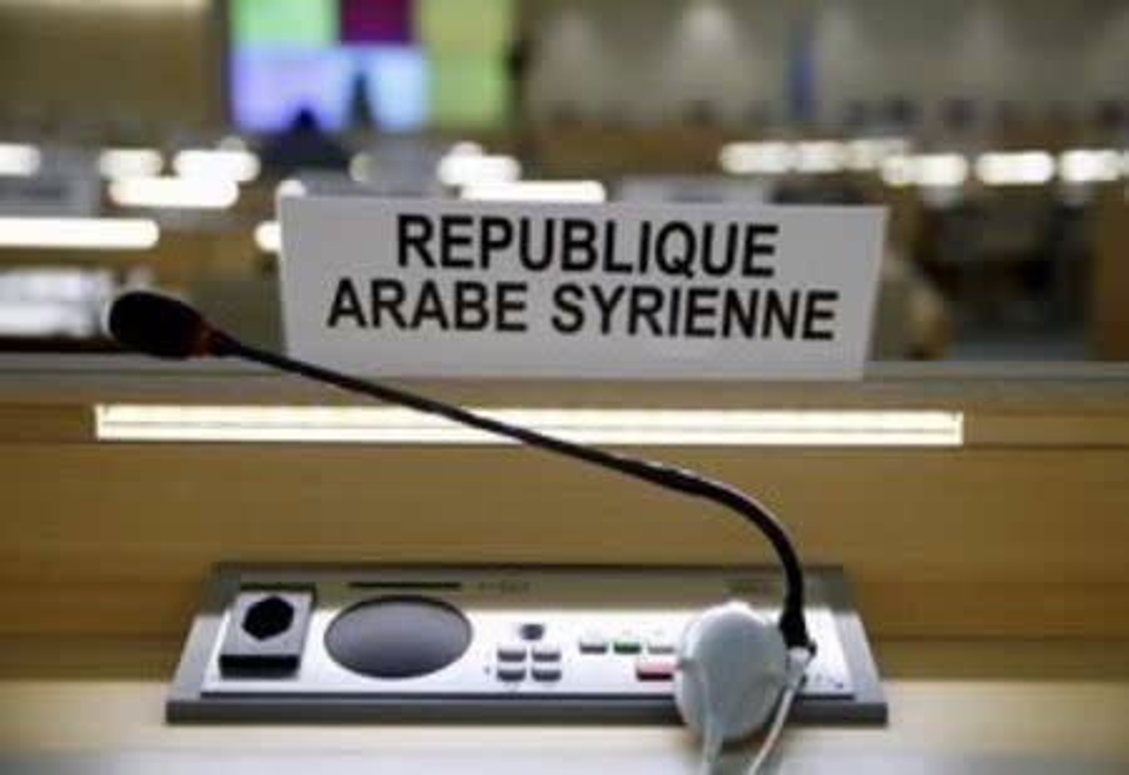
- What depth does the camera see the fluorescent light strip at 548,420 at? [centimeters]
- 117.7 cm
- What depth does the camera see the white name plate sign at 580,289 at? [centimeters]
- 115.0 cm
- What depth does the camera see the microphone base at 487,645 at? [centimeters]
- 112.0 cm
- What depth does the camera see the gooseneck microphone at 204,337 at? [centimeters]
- 106.6 cm
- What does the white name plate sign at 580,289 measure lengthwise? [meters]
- 0.296 m
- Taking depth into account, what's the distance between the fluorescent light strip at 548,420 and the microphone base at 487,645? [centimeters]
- 12.7 cm
